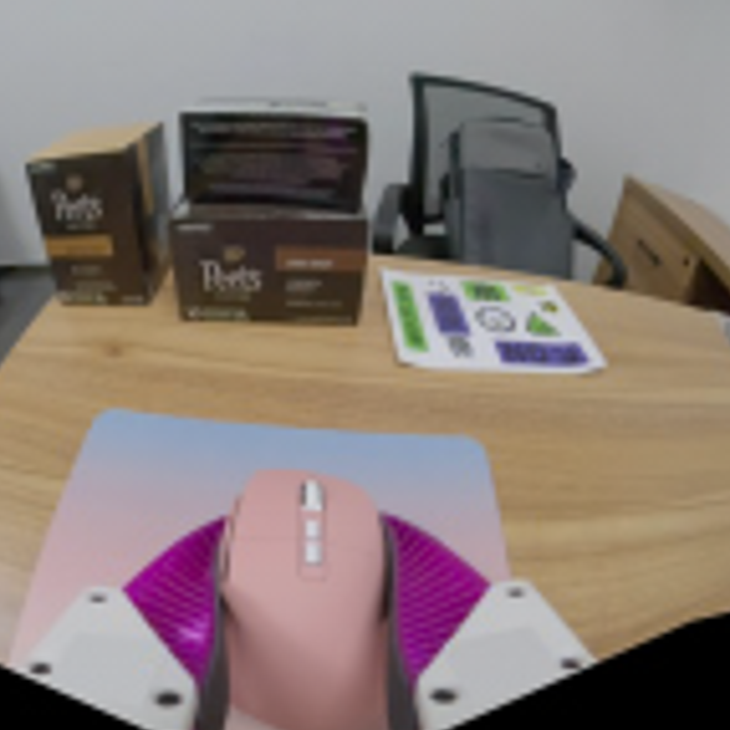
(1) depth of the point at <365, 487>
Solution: Somewhere near 25.8 centimeters.
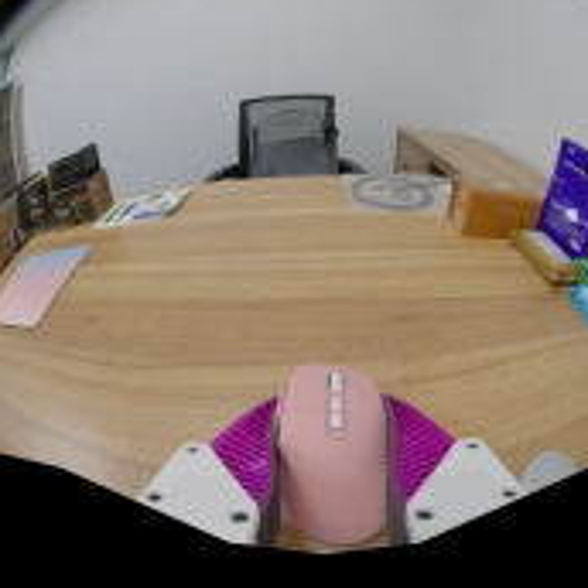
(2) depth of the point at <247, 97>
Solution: Somewhere near 137.7 centimeters.
